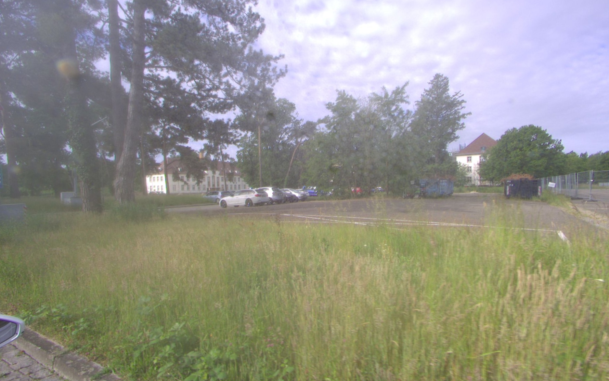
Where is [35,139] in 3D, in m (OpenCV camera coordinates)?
(-29.10, -5.35, 34.97)

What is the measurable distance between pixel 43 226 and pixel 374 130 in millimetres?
27065

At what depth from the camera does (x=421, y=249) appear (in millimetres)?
4335

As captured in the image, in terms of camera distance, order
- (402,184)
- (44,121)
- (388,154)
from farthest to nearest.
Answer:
(44,121), (402,184), (388,154)

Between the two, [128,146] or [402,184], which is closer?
[128,146]

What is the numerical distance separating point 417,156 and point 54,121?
126 ft

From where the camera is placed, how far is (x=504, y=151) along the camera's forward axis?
68479 millimetres

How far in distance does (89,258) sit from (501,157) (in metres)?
77.4

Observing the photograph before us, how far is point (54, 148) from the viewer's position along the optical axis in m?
36.6

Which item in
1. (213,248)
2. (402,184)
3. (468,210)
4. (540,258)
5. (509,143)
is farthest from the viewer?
(509,143)

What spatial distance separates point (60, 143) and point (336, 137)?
32.8m

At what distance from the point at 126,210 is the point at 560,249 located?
12.0 meters

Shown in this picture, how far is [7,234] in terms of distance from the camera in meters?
8.05

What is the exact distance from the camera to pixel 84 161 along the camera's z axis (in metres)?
13.3

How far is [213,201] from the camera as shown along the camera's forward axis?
3773 cm

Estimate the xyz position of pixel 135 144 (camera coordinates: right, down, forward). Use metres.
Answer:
(-7.43, -1.95, 14.17)

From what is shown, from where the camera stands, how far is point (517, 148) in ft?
213

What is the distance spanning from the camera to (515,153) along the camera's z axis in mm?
64237

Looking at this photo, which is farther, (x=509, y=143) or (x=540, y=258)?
(x=509, y=143)

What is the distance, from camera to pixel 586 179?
892 inches

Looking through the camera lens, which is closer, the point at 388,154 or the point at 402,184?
the point at 388,154

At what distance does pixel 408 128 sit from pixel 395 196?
640 cm

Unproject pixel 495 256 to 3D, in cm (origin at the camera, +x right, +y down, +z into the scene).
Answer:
(259, 86, 429)
